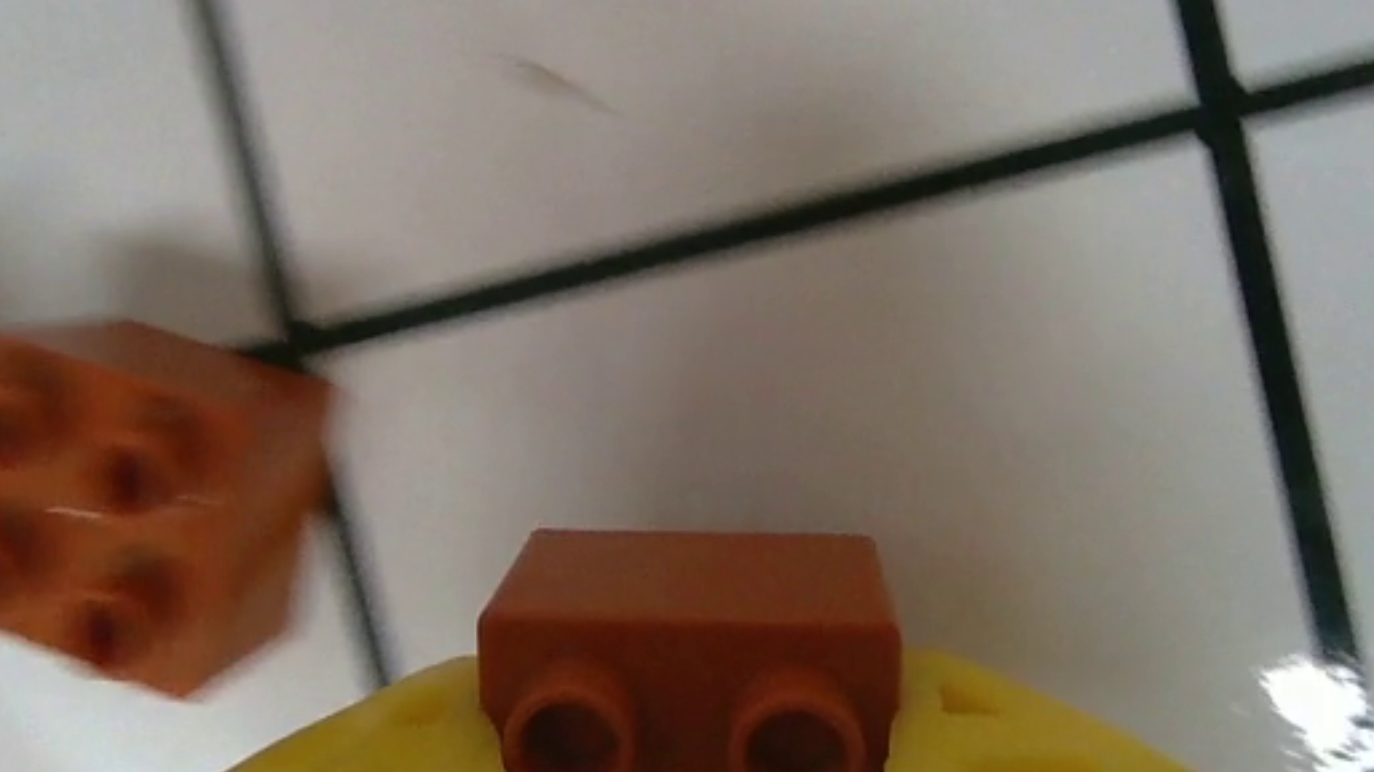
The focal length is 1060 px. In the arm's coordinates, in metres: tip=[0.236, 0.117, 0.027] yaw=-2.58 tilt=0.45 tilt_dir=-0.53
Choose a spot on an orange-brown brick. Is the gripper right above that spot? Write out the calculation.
Orange-brown brick: at (692, 698)
Going straight down, the gripper lands at: (692, 723)
Gap right in the image ≈ 0.004 m
Gap up in the image ≈ 0.010 m
Image right, in the arm's axes = (cos(yaw), sin(yaw)) = (cos(-2.58), sin(-2.58)) = (-0.846, -0.533)
Image up, in the arm's axes = (-sin(yaw), cos(yaw)) = (0.533, -0.846)
Move = gap right × image right + gap up × image up = 0.004 × (-0.846, -0.533) + 0.010 × (0.533, -0.846) = (0.002, -0.011) m
New position = tip + move = (0.236, 0.117) + (0.002, -0.011) = (0.238, 0.106) m
Length of the move = √(0.002² + (-0.011)²) = 0.011 m
Lined up (within 0.02 m)? 0.011 < 0.02, so yes
